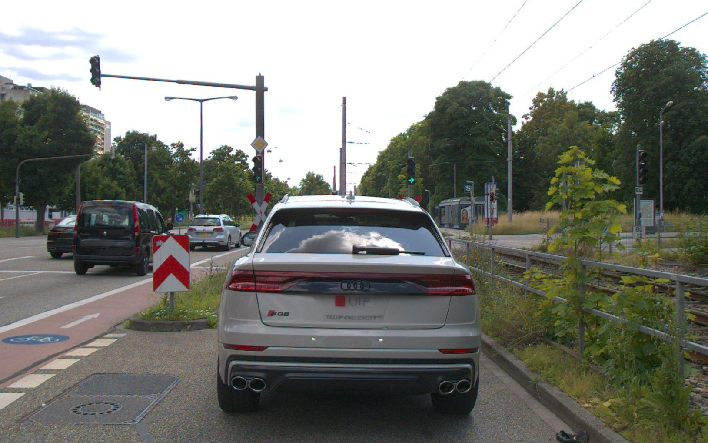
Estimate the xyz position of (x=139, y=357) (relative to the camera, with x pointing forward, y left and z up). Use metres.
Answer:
(7.43, 2.26, -1.37)

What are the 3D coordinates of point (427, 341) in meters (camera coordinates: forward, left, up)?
(4.64, -0.48, -0.75)

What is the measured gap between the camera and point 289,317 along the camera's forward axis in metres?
4.64

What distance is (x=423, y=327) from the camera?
466 centimetres

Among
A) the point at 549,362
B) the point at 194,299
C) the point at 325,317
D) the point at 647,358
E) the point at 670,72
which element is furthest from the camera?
the point at 670,72

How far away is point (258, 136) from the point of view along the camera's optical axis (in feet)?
72.8

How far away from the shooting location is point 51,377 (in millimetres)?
6470

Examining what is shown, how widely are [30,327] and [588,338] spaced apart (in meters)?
7.12

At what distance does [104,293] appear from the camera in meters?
13.8

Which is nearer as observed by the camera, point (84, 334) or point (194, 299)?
point (84, 334)

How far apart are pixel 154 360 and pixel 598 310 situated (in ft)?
14.6

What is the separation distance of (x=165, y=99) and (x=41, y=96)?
46.0 feet

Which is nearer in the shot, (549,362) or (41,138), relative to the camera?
(549,362)

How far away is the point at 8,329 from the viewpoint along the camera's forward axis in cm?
933

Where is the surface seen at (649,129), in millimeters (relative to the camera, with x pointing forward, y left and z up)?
(69319, -29332, 8651)

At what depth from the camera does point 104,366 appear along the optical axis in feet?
22.8

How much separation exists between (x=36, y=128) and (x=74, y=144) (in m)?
3.76

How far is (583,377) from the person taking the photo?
19.6ft

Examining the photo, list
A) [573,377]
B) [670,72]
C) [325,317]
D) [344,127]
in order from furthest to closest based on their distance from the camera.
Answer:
[670,72] → [344,127] → [573,377] → [325,317]

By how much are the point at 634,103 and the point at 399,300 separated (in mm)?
72376

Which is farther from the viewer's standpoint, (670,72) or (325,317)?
(670,72)

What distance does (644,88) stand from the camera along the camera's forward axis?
69.6 metres

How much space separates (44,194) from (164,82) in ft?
136
